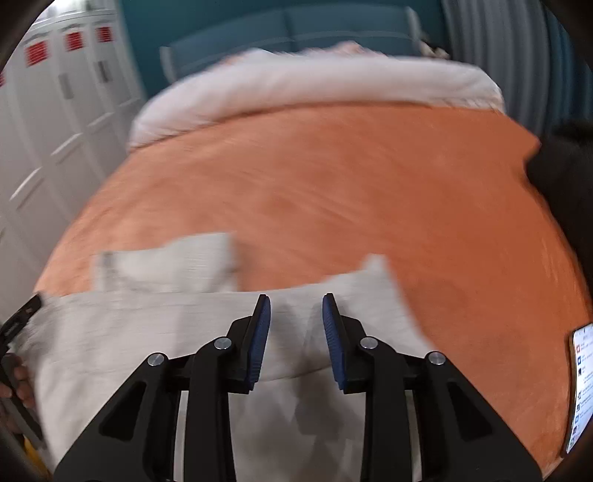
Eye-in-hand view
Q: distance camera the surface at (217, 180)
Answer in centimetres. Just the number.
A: 39.9
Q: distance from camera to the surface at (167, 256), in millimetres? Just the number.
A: 234
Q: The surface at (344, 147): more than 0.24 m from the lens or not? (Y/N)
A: Y
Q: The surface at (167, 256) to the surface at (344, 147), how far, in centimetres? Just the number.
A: 34.8
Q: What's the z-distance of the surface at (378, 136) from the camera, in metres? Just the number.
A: 0.419
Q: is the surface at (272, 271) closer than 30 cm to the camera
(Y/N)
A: Y
